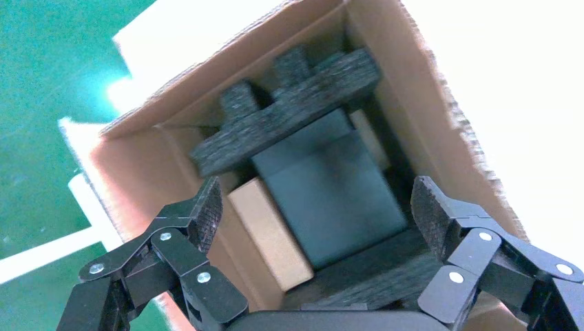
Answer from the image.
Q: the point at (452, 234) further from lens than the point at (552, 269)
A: Yes.
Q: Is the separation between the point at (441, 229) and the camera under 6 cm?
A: No.
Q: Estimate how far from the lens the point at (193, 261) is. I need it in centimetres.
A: 9.4
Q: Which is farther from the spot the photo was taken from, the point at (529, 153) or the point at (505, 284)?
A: point at (529, 153)
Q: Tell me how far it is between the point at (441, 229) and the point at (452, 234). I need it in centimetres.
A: 0.7
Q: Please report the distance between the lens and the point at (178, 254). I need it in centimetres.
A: 9.7
